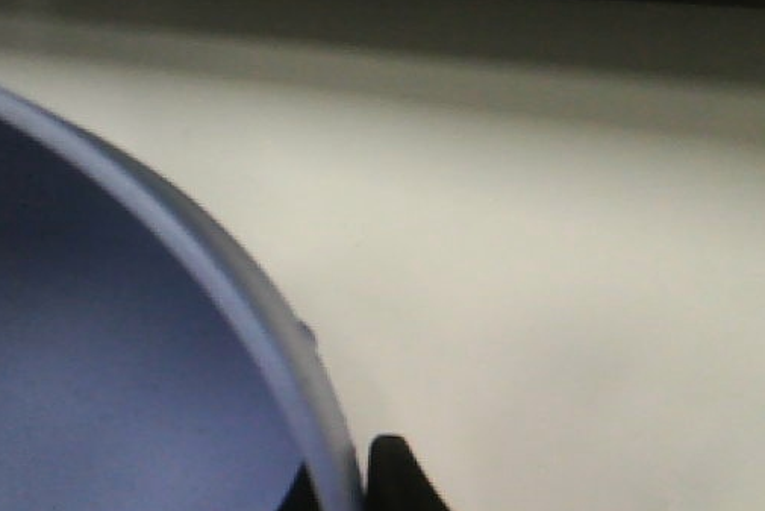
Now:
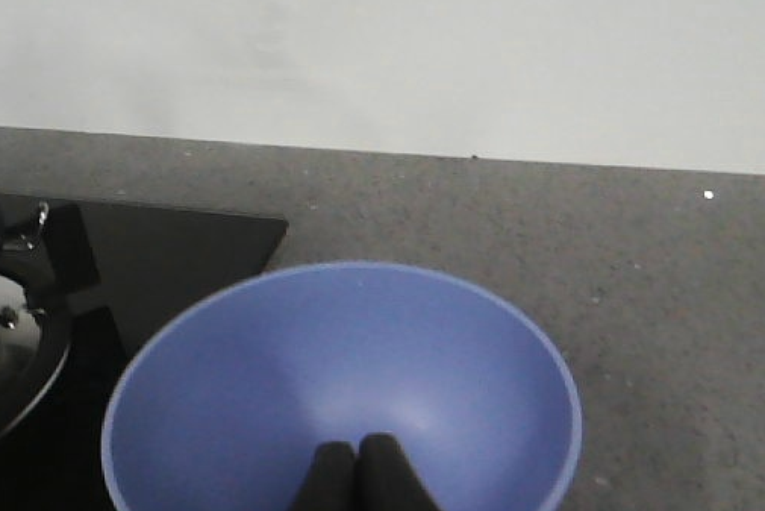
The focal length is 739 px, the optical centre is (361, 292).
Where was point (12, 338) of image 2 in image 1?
out of view
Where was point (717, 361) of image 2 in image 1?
out of view
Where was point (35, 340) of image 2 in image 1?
out of view
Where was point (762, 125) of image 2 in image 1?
out of view
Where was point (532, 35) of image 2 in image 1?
out of view
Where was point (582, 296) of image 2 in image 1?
out of view
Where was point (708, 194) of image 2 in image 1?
out of view
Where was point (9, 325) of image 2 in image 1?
out of view
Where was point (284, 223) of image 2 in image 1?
out of view
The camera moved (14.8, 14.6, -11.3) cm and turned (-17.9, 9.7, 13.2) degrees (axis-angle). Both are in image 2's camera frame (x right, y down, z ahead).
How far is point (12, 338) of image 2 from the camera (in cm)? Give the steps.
Match in image 1: out of view, so can't triangulate
Depth ≈ 36.2 cm
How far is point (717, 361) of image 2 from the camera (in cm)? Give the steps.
Match in image 1: out of view, so can't triangulate
Depth ≈ 34.7 cm
